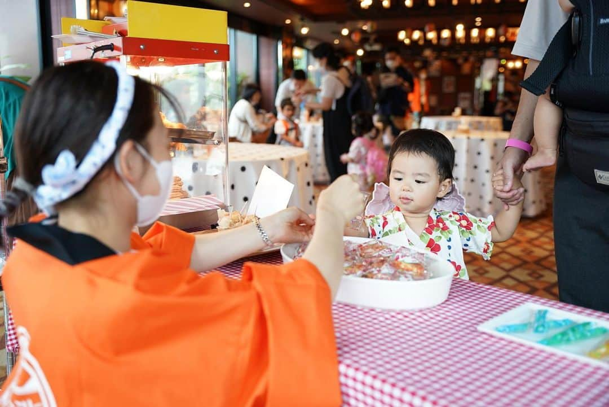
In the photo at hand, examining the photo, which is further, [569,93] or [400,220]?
[400,220]

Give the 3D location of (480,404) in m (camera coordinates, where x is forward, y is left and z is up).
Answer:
(0.86, -0.27, -0.31)

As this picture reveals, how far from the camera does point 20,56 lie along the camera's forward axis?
542cm

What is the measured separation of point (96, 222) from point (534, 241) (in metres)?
5.18

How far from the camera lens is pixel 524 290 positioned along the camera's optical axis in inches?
157

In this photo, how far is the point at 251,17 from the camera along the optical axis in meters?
13.2

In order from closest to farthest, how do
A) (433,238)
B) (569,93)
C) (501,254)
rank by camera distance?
(569,93) → (433,238) → (501,254)

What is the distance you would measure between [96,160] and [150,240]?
481 millimetres

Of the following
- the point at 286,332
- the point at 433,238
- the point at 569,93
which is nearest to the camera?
the point at 286,332

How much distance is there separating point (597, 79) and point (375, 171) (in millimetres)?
5569

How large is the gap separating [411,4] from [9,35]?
830 cm

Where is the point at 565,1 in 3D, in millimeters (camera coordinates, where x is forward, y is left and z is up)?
(1548, -720, 556)

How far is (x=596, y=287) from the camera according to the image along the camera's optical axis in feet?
5.68

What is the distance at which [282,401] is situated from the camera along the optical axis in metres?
0.96

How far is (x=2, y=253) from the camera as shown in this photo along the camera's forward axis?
86.1 inches

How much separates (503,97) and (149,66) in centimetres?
1877

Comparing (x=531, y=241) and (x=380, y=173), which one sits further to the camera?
(x=380, y=173)

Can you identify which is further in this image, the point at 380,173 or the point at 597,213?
the point at 380,173

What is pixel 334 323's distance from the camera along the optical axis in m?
1.14

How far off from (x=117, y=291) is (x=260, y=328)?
256 millimetres

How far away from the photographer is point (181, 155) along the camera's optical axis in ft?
8.59

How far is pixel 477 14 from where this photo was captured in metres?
12.4

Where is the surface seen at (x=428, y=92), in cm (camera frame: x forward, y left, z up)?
(2291, -507, 451)
